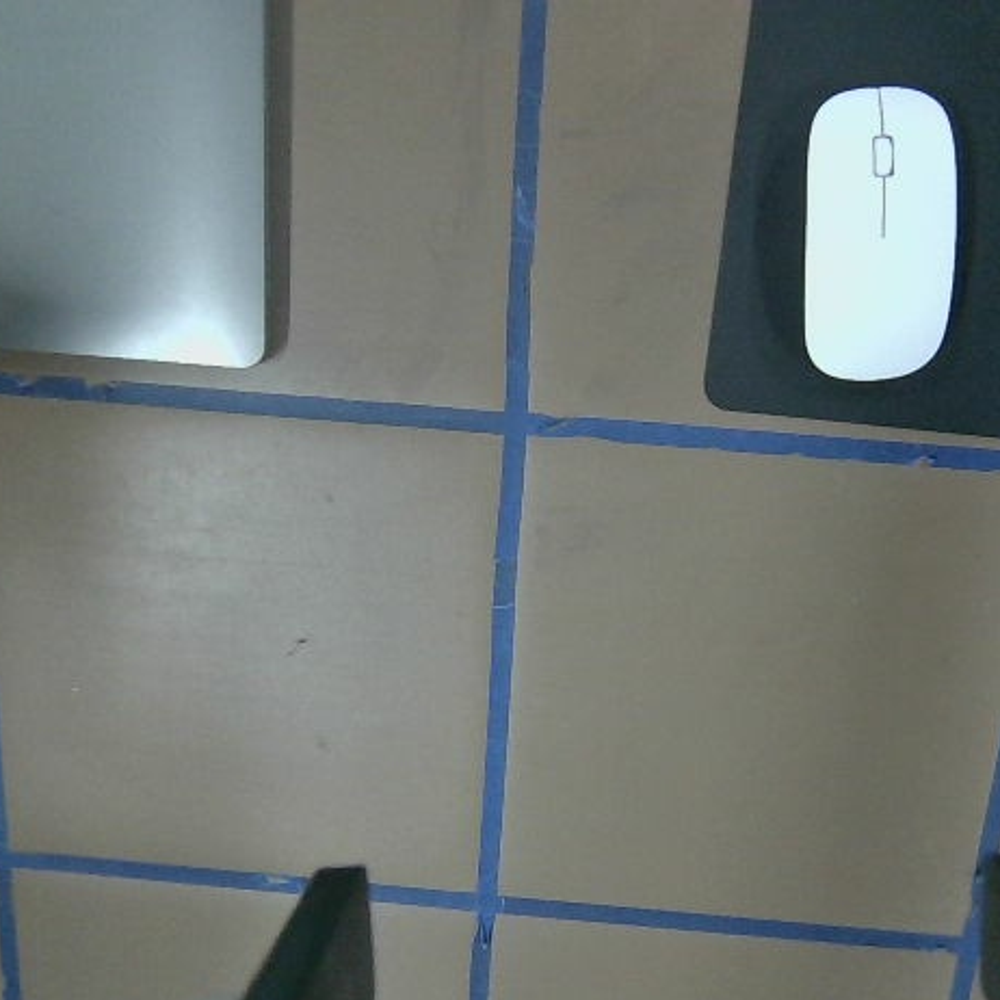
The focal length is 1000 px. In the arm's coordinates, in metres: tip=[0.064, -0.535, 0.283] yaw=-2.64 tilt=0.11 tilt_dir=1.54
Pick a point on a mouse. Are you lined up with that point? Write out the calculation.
Mouse: pixel (882, 141)
Going straight down, the gripper lands at: (659, 529)
Offset right in the picture ≈ 0.086 m
Offset up in the picture ≈ 0.157 m
Picture right, in the arm's axes = (cos(yaw), sin(yaw)) = (cos(-2.64), sin(-2.64)) = (-0.877, -0.481)
Picture up, in the arm's axes = (-sin(yaw), cos(yaw)) = (0.481, -0.877)
Move = offset right · picture right + offset up · picture up = 0.086 · (-0.877, -0.481) + 0.157 · (0.481, -0.877) = (0.000, -0.179) m
New position = tip + move = (0.064, -0.535) + (0.000, -0.179) = (0.064, -0.714) m
Distance to move = √(0.000² + (-0.179)²) = 0.179 m
Lined up (within 0.02 m)? 0.179 ≥ 0.02, so no
